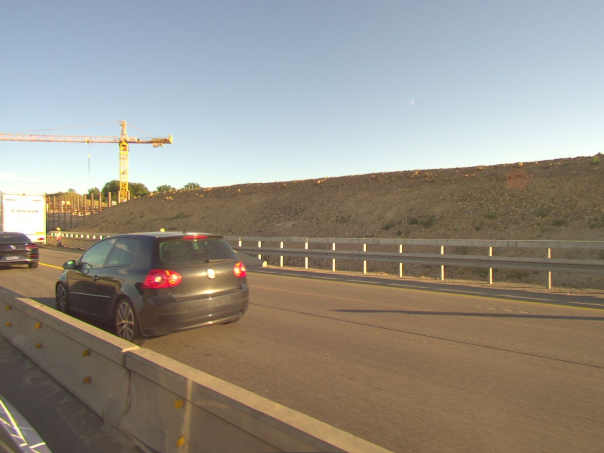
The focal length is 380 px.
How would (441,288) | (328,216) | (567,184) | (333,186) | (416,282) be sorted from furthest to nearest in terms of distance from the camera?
1. (333,186)
2. (328,216)
3. (567,184)
4. (416,282)
5. (441,288)

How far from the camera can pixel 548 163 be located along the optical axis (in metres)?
17.7

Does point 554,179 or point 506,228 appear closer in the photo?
point 506,228

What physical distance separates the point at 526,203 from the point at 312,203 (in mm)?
12476

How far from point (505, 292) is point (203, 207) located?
27384 mm

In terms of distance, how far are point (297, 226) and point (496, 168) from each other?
37.0 feet

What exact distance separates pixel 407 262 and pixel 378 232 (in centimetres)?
724

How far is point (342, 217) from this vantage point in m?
21.5

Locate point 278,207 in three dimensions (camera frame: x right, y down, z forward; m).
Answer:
(-1.60, -1.33, 26.37)

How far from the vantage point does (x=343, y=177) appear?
86.7ft

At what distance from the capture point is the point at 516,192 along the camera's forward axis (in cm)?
1671

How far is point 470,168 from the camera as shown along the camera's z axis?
20769mm

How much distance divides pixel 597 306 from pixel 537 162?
14153 millimetres

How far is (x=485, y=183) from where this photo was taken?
18433mm

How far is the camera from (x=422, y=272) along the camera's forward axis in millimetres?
13664

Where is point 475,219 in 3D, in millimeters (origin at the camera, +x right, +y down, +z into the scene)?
(7556, -316, 16357)

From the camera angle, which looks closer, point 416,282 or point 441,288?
point 441,288

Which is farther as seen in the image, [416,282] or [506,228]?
[506,228]

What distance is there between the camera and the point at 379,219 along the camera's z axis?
781 inches

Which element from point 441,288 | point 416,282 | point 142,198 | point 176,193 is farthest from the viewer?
point 142,198

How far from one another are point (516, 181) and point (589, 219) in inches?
168

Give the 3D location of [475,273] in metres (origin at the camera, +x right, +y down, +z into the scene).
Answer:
(5.96, 1.55, 12.85)

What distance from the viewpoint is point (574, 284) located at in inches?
417
